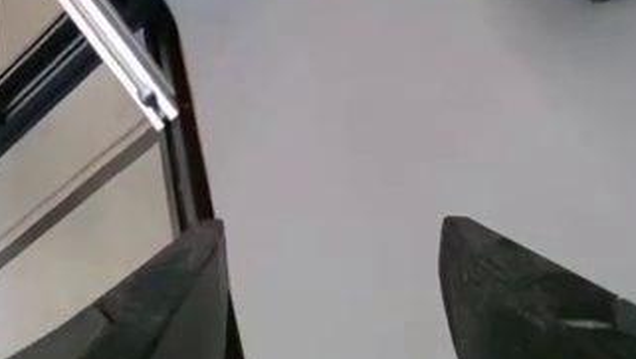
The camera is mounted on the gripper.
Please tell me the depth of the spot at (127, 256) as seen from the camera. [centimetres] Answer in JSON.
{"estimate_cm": 157.4}
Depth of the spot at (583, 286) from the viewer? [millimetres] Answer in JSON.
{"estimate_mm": 80}
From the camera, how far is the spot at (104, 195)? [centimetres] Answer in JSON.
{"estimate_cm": 175.6}
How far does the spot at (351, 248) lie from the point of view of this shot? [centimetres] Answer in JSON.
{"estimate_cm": 28.6}
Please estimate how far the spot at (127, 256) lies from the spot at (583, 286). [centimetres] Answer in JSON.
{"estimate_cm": 158.6}
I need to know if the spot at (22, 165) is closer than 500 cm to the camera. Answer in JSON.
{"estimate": true}
